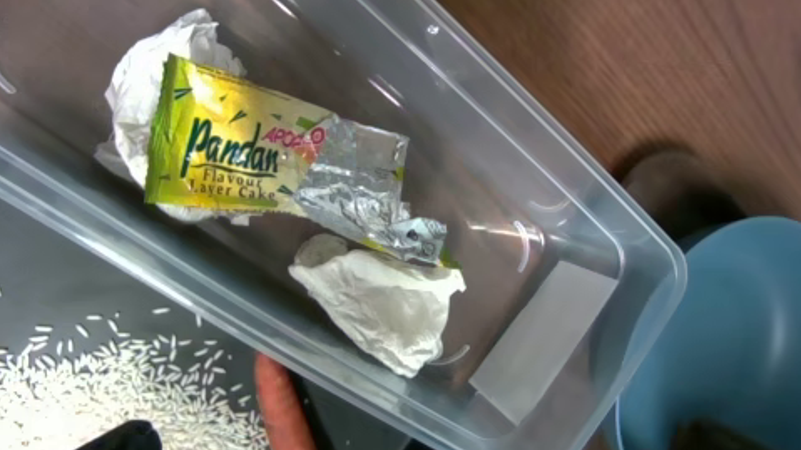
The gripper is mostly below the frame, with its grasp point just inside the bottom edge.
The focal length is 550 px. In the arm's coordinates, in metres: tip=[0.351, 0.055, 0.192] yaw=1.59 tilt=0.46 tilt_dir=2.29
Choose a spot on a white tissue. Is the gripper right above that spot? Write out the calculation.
White tissue: at (382, 295)
Going straight down, the gripper lands at: (273, 260)
Offset right in the image ≈ 0.047 m
Offset up in the image ≈ -0.014 m
Image right, in the arm's axes = (cos(yaw), sin(yaw)) = (cos(1.59), sin(1.59)) = (-0.019, 1.000)
Image up, in the arm's axes = (-sin(yaw), cos(yaw)) = (-1.000, -0.019)
Move = offset right × image right + offset up × image up = 0.047 × (-0.019, 1.000) + (-0.014) × (-1.000, -0.019) = (0.013, 0.047) m
New position = tip + move = (0.351, 0.055) + (0.013, 0.047) = (0.364, 0.102) m
Distance to move = √(0.013² + 0.047²) = 0.049 m
Lined up (within 0.02 m)? 0.049 ≥ 0.02, so no
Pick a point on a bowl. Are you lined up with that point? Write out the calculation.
Bowl: at (746, 365)
Going straight down, the gripper lands at: (273, 260)
Offset right in the image ≈ 0.342 m
Offset up in the image ≈ -0.097 m
Image right, in the arm's axes = (cos(yaw), sin(yaw)) = (cos(1.59), sin(1.59)) = (-0.019, 1.000)
Image up, in the arm's axes = (-sin(yaw), cos(yaw)) = (-1.000, -0.019)
Move = offset right × image right + offset up × image up = 0.342 × (-0.019, 1.000) + (-0.097) × (-1.000, -0.019) = (0.091, 0.344) m
New position = tip + move = (0.351, 0.055) + (0.091, 0.344) = (0.442, 0.399) m
Distance to move = √(0.091² + 0.344²) = 0.356 m
Lined up (within 0.02 m)? 0.356 ≥ 0.02, so no
